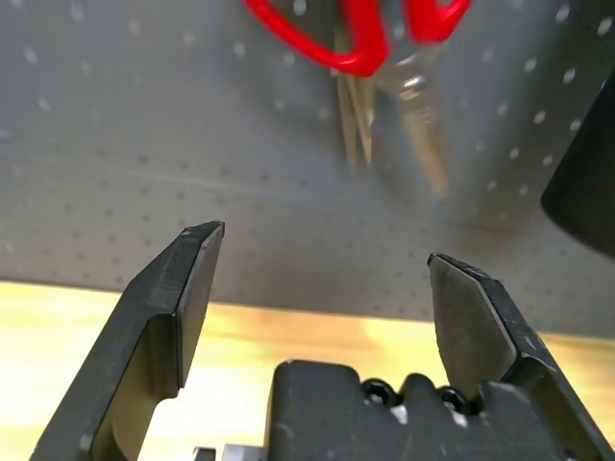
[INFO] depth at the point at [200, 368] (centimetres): 28.4
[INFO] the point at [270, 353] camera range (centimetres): 29.6
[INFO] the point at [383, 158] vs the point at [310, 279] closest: point at [383, 158]
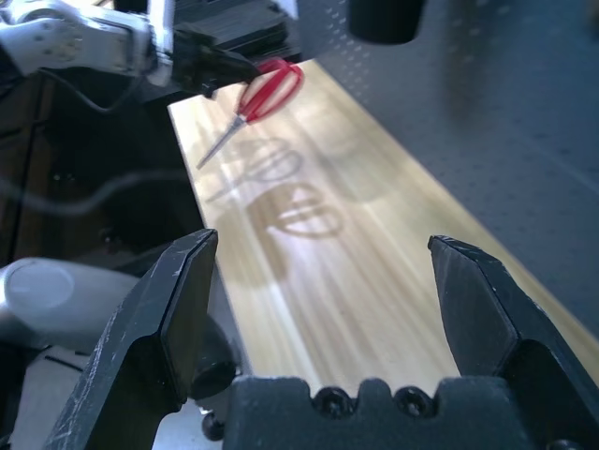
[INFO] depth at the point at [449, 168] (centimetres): 43.1
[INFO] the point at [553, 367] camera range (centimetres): 7.2
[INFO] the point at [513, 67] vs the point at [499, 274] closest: point at [499, 274]
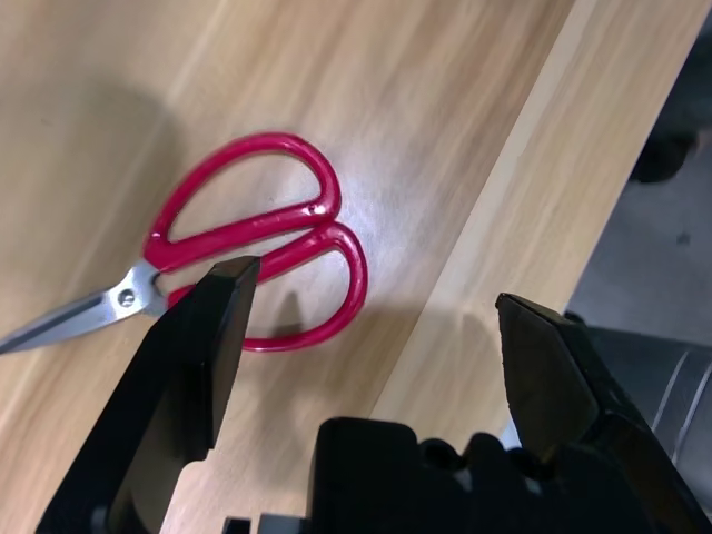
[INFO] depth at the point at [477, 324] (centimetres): 17.2
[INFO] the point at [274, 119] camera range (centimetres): 18.8
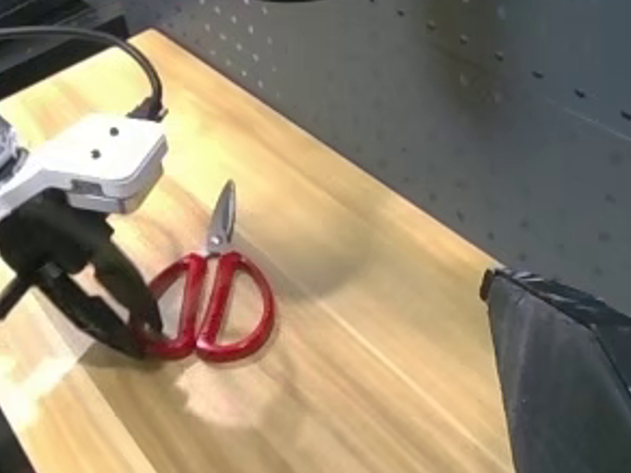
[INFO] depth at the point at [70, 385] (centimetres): 48.2
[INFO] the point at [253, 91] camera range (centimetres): 68.6
